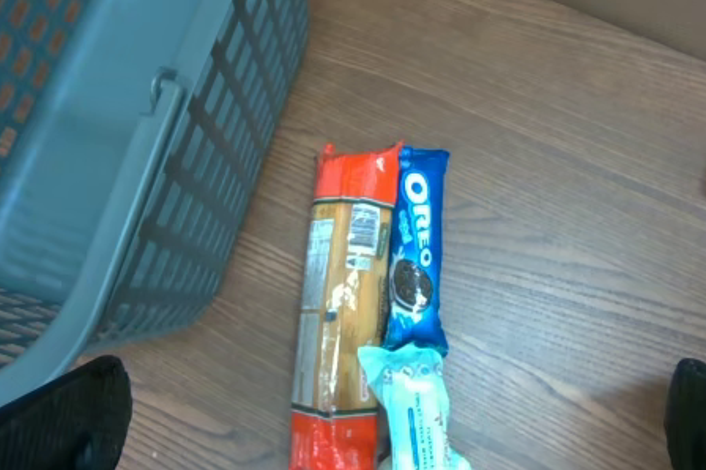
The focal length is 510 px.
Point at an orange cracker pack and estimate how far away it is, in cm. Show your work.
Pixel: (342, 322)
Opposite edges: (301, 311), (385, 316)
Apparent span = √((385 - 301)² + (316 - 311)²) = 84 px
Physical span ≈ 7.3 cm
Distance = focal length · physical span / apparent span = 510 · 7.3 / 84 = 44.3 cm
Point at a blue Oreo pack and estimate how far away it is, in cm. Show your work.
Pixel: (415, 242)
Opposite edges: (415, 342), (429, 150)
Apparent span = √((429 - 415)² + (342 - 150)²) = 193 px
Physical span ≈ 17.8 cm
Distance = focal length · physical span / apparent span = 510 · 17.8 / 193 = 47.0 cm
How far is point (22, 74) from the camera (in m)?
0.477
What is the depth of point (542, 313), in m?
0.482
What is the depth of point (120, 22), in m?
0.546
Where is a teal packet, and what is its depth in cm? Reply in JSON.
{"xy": [423, 466], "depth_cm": 41.0}
